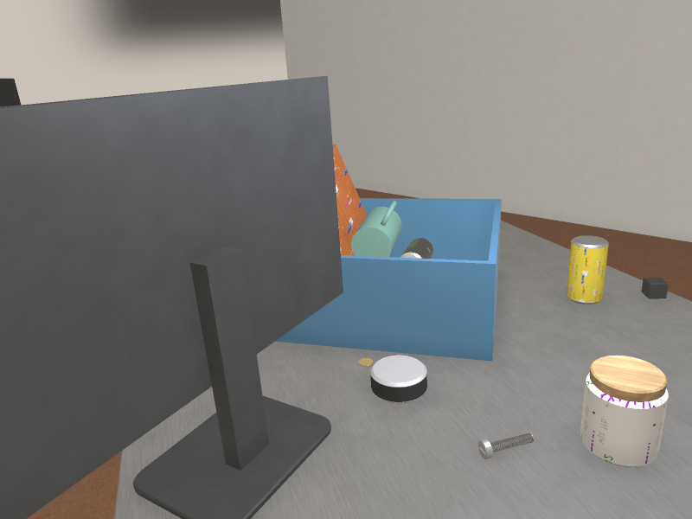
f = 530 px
From the lens, the can at (586, 269) is about 39.6 inches away.
Checking the cube at (655, 287) against pixel (397, 262), the farther from the camera turns out to be the cube at (655, 287).
In the depth comparison of pixel (496, 342) and the monitor at (161, 286), the closer one is the monitor at (161, 286).
The picture puts the bolt at (502, 445) at a depth of 25.8 inches.
